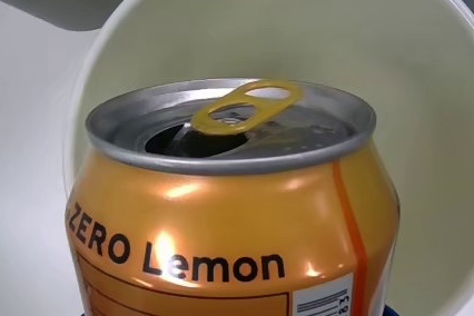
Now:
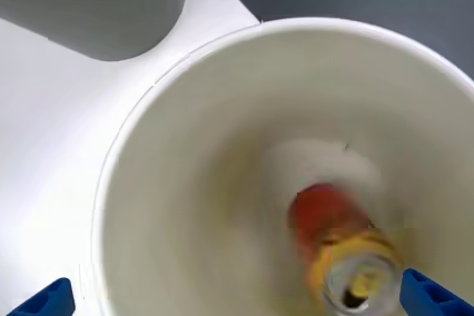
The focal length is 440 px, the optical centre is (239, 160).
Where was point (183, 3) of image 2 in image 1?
out of view
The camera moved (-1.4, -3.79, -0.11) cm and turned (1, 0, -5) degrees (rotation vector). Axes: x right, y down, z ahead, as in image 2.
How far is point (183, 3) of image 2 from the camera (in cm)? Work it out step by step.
Same point in image 1: out of view, so can't triangulate
Estimated depth: about 47.1 cm
